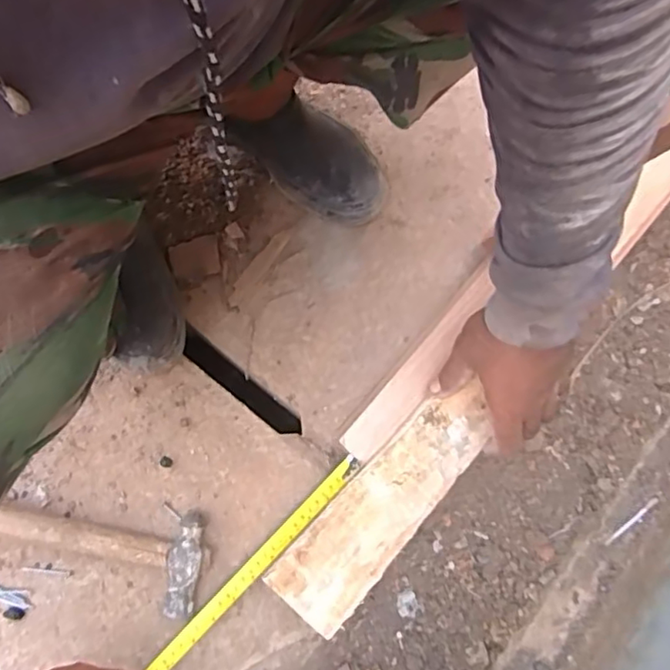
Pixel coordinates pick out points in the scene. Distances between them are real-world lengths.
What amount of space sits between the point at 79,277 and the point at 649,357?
64.1cm

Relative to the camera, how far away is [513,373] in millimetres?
503

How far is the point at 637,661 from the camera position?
562mm

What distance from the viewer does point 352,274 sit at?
0.692 metres

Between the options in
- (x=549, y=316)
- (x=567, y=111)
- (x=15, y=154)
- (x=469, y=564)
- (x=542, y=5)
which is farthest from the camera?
(x=469, y=564)

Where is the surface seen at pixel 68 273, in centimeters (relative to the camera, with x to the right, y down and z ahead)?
(-13.9, -3.2, 29.8)

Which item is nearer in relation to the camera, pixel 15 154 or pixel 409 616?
pixel 15 154

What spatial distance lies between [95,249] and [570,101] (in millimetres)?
268

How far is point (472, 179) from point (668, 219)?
234 mm

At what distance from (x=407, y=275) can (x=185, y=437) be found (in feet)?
1.017

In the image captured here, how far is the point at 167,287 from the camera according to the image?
63.5 cm

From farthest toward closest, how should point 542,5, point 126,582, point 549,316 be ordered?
point 126,582 > point 549,316 > point 542,5

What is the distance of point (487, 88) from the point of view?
403 millimetres

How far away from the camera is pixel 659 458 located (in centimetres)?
70.0

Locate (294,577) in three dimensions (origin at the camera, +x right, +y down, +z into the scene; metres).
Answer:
(-0.039, 0.221, 0.546)

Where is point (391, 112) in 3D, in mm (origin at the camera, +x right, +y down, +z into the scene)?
(58, -241, 654)

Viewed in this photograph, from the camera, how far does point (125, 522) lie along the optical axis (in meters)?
0.608

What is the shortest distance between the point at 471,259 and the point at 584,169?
35.0cm

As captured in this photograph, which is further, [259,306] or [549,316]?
[259,306]

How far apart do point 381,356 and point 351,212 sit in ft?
0.540

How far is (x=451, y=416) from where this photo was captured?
592mm

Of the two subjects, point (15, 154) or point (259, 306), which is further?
point (259, 306)

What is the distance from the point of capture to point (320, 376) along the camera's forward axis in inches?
26.24
